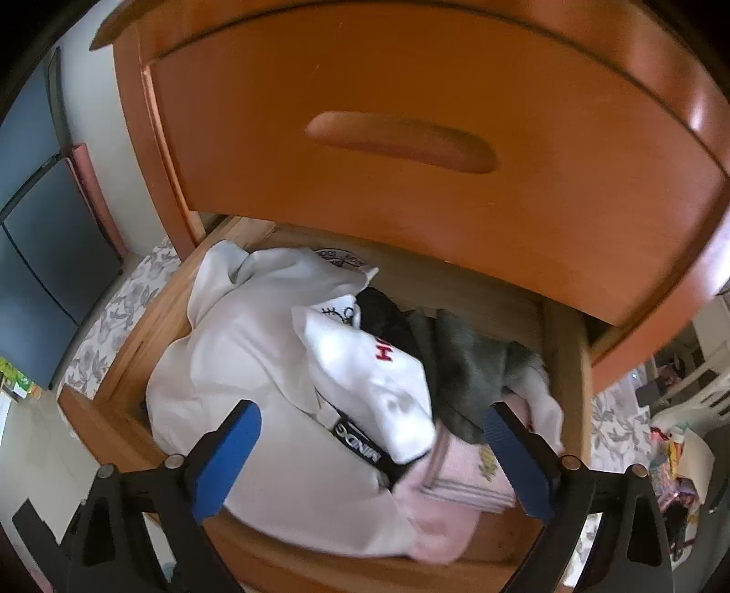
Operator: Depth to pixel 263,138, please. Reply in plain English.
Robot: It's 13.6 cm away.
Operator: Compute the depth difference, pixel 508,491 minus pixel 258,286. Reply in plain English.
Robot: Close to -7.3 cm.
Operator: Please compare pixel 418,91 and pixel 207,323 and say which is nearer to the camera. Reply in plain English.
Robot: It's pixel 418,91.
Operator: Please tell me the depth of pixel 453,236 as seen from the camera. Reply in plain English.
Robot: It's 15.5 cm away.
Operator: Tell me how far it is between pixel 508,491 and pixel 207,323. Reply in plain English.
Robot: ~26.7 cm
